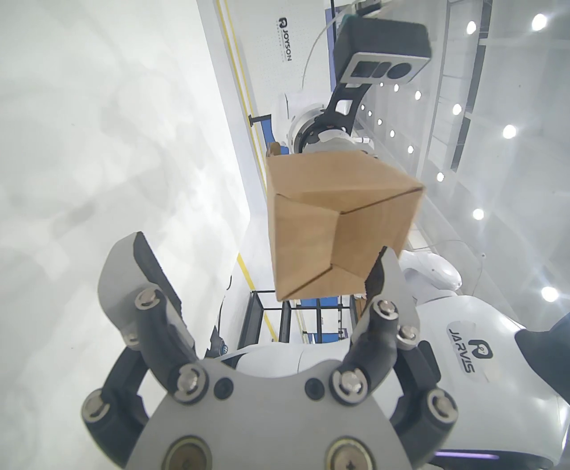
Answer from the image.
**I want to know how far the spot at pixel (456, 139) is from the camera.
Options: 274.8 centimetres | 388.1 centimetres | 194.6 centimetres | 137.8 centimetres**
388.1 centimetres

**Along the viewing direction, how far away is the carton at (338, 222)?
Options: 11.8 centimetres | 5.7 centimetres | 8.2 centimetres**
11.8 centimetres

**Camera distance of the spot at pixel (405, 420)?
Options: 6.1 centimetres | 3.5 centimetres**
6.1 centimetres

**Work out how far the carton at (338, 222) is from the spot at pixel (253, 364).
Options: 78.4 centimetres | 54.7 centimetres**
54.7 centimetres

